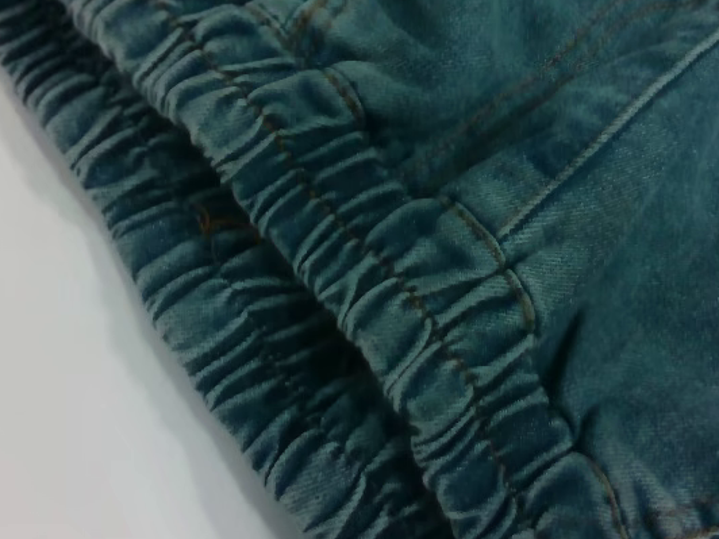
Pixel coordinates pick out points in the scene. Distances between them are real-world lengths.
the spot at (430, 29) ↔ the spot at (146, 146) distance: 85 mm
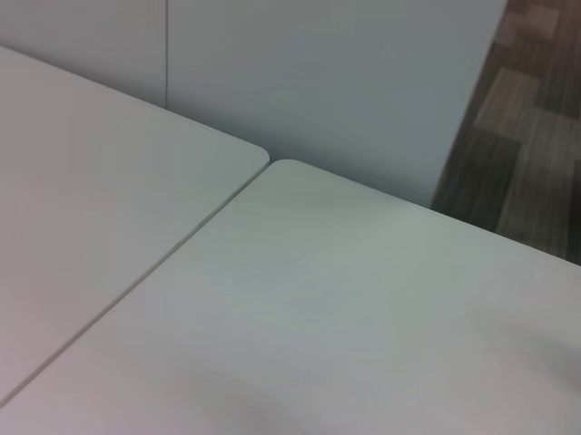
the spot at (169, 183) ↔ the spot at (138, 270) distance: 147 mm
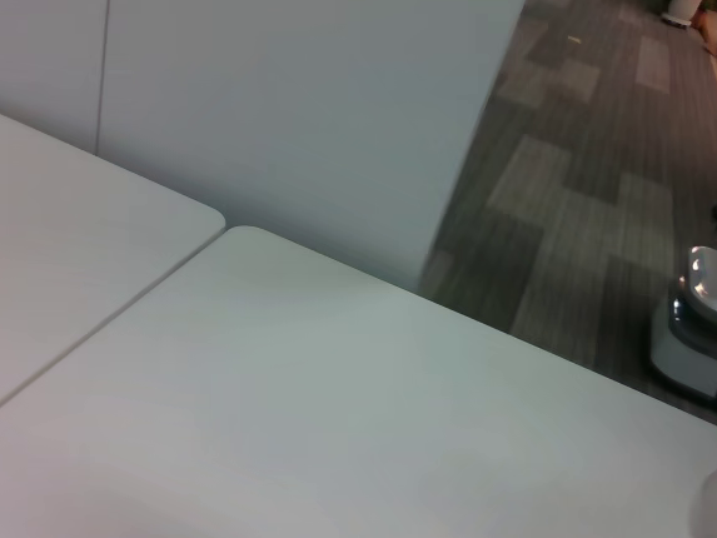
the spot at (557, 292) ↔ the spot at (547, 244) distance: 283 mm
